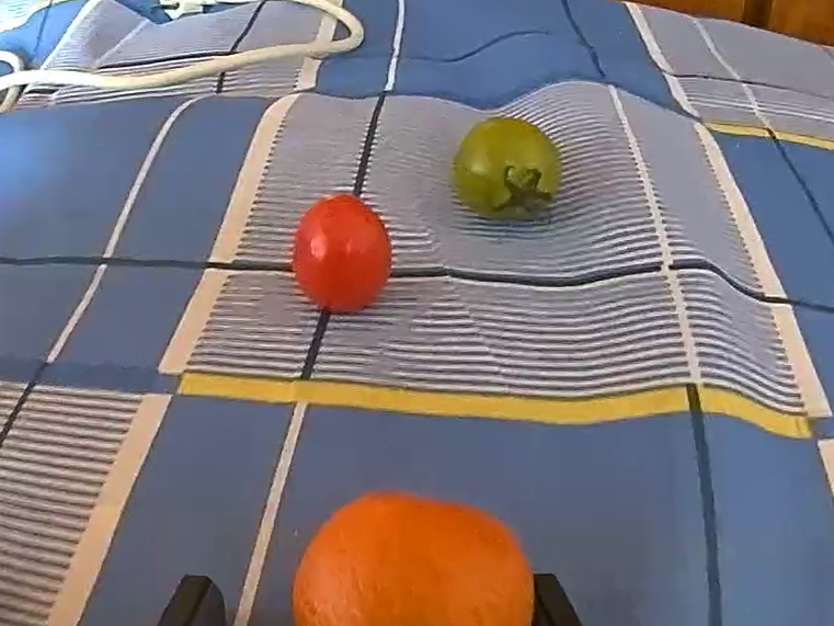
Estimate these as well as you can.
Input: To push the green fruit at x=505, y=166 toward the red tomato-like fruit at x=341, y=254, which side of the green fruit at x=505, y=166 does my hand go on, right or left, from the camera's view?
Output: right
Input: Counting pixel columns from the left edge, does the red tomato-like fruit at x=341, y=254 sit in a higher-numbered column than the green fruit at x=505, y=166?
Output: no
